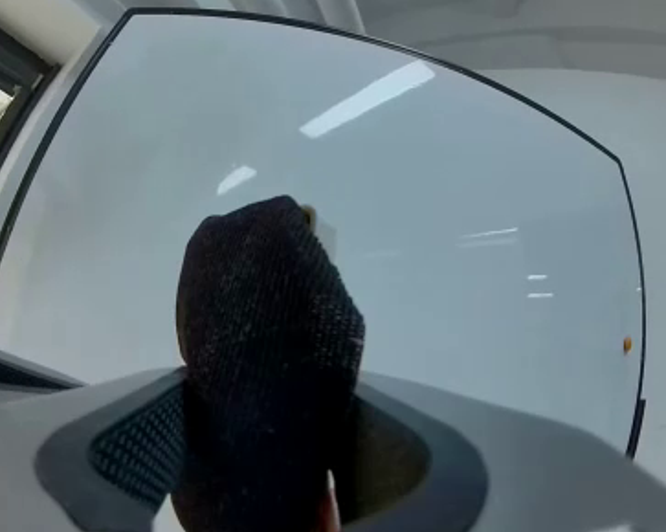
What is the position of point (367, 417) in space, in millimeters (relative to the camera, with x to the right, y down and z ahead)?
(12, 45, 82)

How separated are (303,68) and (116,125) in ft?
0.94

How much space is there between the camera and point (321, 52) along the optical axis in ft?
1.23

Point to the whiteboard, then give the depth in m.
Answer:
[459,259], 0.364 m

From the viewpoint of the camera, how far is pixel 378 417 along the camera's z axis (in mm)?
77

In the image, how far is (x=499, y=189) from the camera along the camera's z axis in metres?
0.41

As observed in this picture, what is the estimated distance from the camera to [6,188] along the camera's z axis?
0.26m

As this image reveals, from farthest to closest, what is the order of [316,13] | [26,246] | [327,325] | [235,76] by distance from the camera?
1. [316,13]
2. [235,76]
3. [26,246]
4. [327,325]

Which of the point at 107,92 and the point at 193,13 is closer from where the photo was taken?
the point at 107,92

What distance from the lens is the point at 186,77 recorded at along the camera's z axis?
30.3cm

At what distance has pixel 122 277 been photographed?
24.4cm

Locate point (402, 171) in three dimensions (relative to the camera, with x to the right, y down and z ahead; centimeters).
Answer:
(9.6, -12.3, 36.5)

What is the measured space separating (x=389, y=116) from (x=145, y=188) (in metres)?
0.35

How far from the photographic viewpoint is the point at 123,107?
270mm

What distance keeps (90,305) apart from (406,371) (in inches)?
14.13

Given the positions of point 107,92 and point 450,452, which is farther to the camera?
point 107,92

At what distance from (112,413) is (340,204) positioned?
304mm

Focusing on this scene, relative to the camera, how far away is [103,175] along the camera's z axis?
25.2cm
